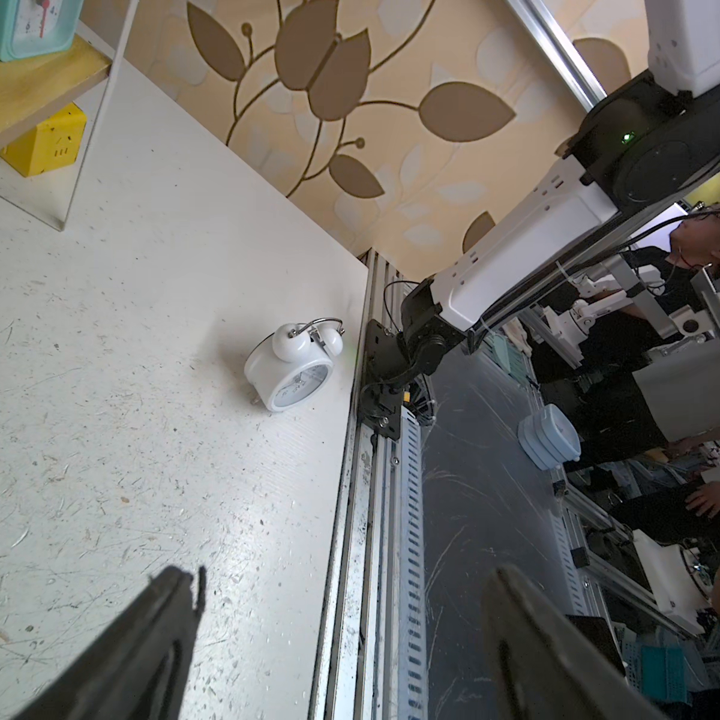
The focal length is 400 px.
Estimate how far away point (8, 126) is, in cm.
20.7
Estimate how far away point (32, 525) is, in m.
0.260
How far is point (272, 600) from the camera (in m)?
0.336
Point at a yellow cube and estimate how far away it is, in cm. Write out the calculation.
Location: (45, 151)
Opposite edges: (16, 170), (85, 123)
Size in pixels = √((85 - 16)² + (170 - 123)²) = 83 px
Physical size ≈ 7.5 cm
Depth = focal length × physical size / size in pixels = 400 × 7.5 / 83 = 36.1 cm
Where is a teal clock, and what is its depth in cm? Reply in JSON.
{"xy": [29, 28], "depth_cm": 22.6}
